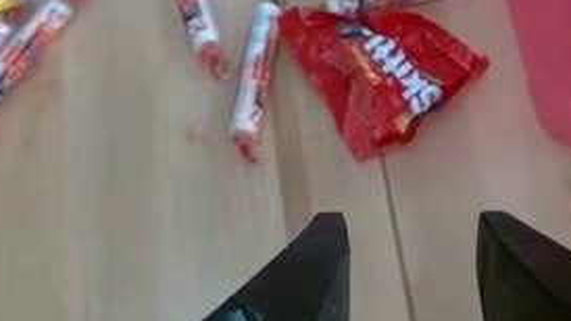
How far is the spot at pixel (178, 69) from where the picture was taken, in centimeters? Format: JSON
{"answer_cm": 30.7}
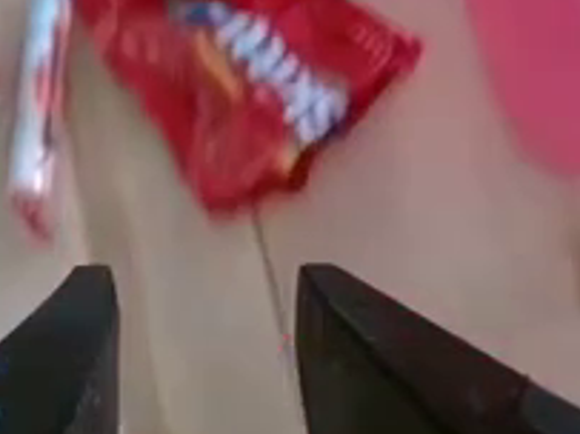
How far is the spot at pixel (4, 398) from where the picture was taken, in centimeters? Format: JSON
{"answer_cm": 7.1}
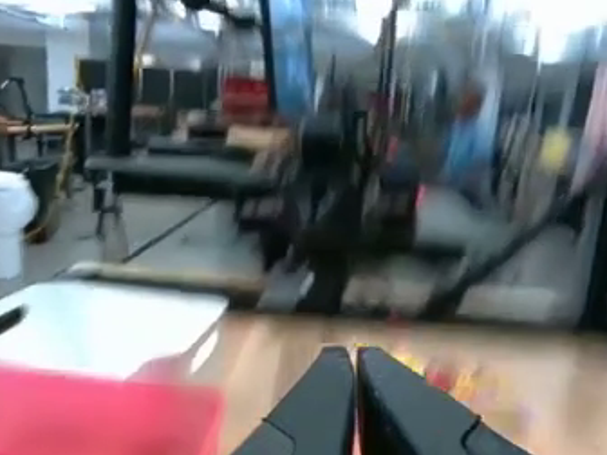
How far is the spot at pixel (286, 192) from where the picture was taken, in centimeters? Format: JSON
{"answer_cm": 59.3}
